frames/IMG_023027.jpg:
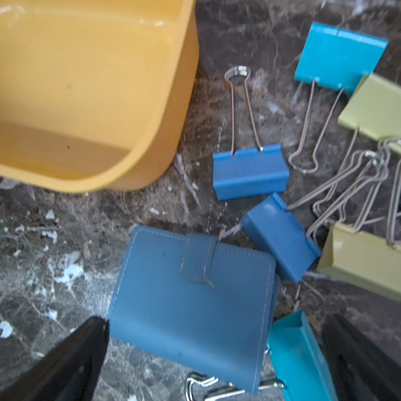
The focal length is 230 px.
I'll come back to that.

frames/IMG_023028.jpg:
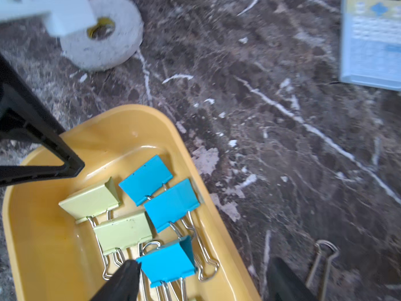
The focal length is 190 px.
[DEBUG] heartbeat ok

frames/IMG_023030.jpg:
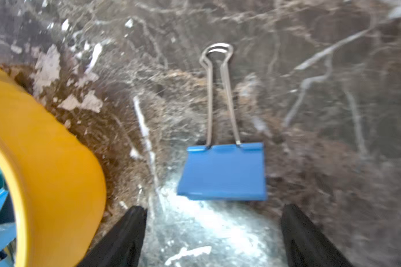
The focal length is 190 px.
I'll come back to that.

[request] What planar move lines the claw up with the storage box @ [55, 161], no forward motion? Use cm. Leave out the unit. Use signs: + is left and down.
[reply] (+9.8, -0.5)
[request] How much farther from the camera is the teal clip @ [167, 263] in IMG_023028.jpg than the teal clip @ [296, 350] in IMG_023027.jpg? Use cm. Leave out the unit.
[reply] 4.1
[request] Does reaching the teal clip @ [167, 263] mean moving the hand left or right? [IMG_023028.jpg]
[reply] left
